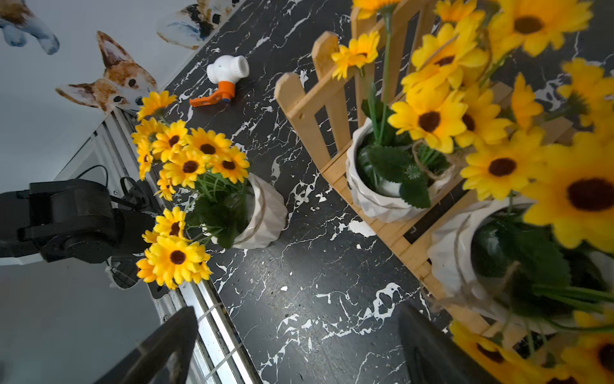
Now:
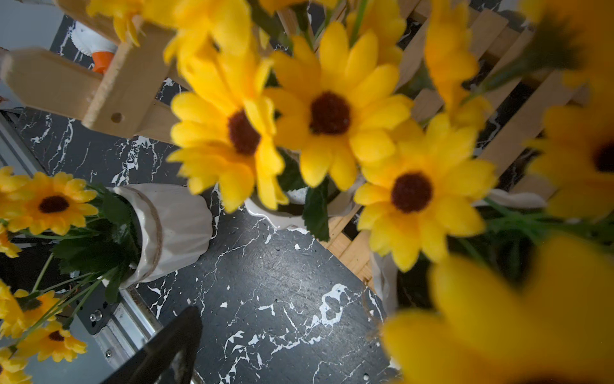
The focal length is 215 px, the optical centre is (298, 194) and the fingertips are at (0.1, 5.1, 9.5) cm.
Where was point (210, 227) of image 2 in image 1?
[284, 220]
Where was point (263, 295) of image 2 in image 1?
[322, 284]
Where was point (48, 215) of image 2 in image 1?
[226, 170]
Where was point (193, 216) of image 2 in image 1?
[279, 206]
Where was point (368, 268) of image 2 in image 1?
[423, 267]
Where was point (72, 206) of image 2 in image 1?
[237, 168]
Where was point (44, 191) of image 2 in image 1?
[225, 155]
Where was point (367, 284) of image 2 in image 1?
[422, 282]
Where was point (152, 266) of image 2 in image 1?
[253, 232]
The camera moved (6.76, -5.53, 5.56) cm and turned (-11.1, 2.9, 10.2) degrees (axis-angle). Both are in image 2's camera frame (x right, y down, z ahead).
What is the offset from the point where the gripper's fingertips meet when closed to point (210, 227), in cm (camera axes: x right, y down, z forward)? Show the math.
Same point in image 1: (284, 220)
Lens distortion: small
Without the rotation = (284, 220) rotated by (11.1, -2.9, -10.2) degrees = (274, 181)
Parallax in x = 274 - 210 = 64 px
Pixels from centre = 274 - 298 = -24 px
Depth = (focal length * move right - pixels from centre * move ahead) / parallax = (215 * 6.76 - (-24) * 5.56) / 64 = (1453.4 - (-133.44)) / 64 = 1586.84 / 64 = 24.8 cm
Right of the camera ~ -10.0 cm
Down from the camera ~ 3.5 cm
From the fingertips = (right, down, depth) - fingertips = (-10.0, 3.5, 24.8) - (0.1, 5.1, 9.5) = (-10.1, -1.6, 15.3) cm
Between the fingers? no
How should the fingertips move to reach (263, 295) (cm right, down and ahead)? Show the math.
Same point in image 1: (322, 284)
Lens distortion: small
Without the rotation = (322, 284) rotated by (11.1, -2.9, -10.2) degrees = (321, 234)
Parallax in y = 234 - 295 = -61 px
Pixels from centre = 234 - 194 = 40 px
Depth = (focal length * move down - pixels from centre * move ahead) / parallax = (215 * (-5.53) - 40 * 5.56) / (-61) = (-1188.95 - 222.4) / (-61) = -1411.35 / (-61) = 23.1 cm
Right of the camera ~ -3.7 cm
Down from the camera ~ 10.1 cm
From the fingertips = (right, down, depth) - fingertips = (-3.7, 10.1, 23.1) - (0.1, 5.1, 9.5) = (-3.8, 5.0, 13.6) cm
Between the fingers? no
